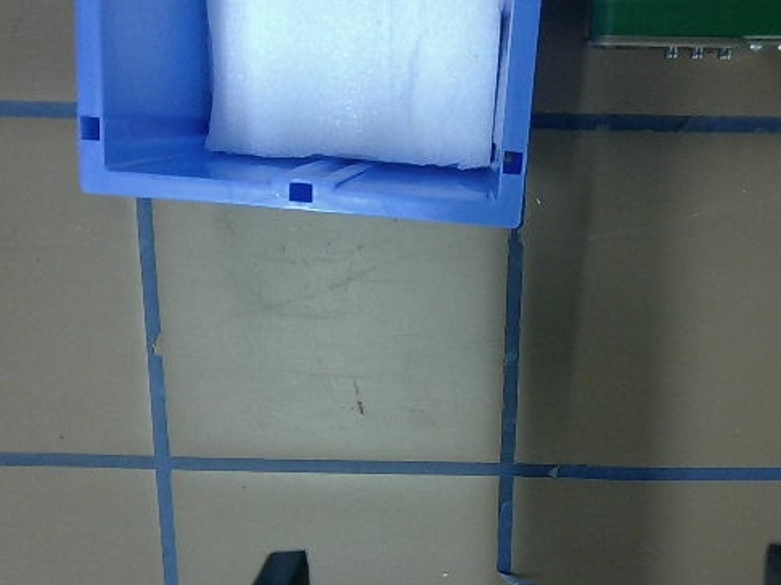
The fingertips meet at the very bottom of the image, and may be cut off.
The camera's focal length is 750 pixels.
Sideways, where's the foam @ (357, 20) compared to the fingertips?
Lining my fingers up with the foam @ (357, 20) takes a sideways move of 8.0 centimetres to the left.
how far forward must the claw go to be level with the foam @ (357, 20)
The axial distance from the jaws to the foam @ (357, 20) is 28.2 centimetres.
